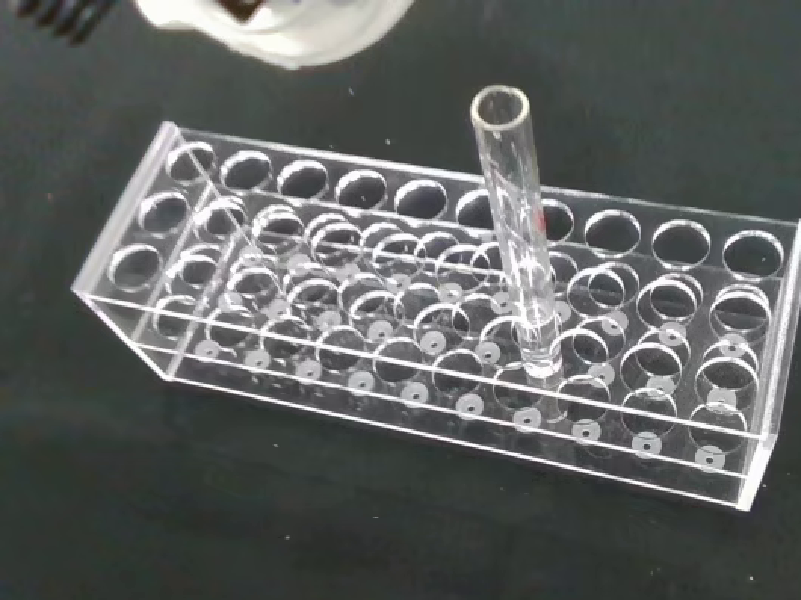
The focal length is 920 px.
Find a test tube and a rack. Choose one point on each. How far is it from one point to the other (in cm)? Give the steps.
Test tube: at (513, 227), depth ≈ 28.4 cm
Rack: at (454, 325), depth ≈ 38.5 cm
Difference in the image plane ≈ 3.4 cm
Depth difference = 38.5 - 28.4 = 10.1 cm
Straight-line distance = sqrt(difference in the image plane^2 + depth difference^2) = sqrt(3.4^2 + 10.1^2) = 10.7 cm
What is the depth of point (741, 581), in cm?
32.8
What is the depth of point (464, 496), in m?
0.353
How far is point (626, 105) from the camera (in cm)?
43.2
